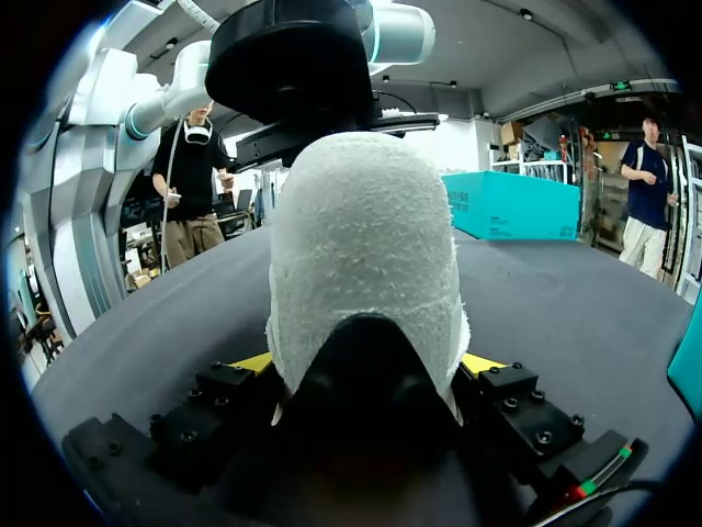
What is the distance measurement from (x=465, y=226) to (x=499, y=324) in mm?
380

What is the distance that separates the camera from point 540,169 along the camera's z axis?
261.9cm

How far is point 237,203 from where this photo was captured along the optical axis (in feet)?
6.664

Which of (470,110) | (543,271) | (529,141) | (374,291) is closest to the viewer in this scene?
(374,291)

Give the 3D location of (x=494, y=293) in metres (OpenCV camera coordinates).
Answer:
(0.129, 0.024, 0.211)

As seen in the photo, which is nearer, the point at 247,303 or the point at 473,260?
the point at 247,303

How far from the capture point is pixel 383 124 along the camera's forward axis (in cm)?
11.5

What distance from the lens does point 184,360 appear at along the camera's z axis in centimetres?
12.8

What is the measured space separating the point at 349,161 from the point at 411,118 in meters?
0.084

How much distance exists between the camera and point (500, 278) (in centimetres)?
24.4

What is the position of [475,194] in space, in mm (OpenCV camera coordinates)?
(222, -156, 425)

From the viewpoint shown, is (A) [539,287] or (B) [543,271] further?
(B) [543,271]

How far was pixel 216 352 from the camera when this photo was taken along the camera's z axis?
0.142 m

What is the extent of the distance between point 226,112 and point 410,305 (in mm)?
6066

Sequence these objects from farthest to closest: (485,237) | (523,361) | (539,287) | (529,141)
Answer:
1. (529,141)
2. (485,237)
3. (539,287)
4. (523,361)

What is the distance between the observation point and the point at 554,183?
1.173ft

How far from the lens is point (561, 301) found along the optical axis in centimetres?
17.5

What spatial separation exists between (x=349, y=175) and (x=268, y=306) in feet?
0.624

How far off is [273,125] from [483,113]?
5685 millimetres

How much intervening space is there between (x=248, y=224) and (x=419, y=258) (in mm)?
2584

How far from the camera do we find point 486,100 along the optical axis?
11.773 feet

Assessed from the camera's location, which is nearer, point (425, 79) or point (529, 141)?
point (529, 141)

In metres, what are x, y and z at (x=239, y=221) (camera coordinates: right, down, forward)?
(-1.217, -0.463, 1.908)
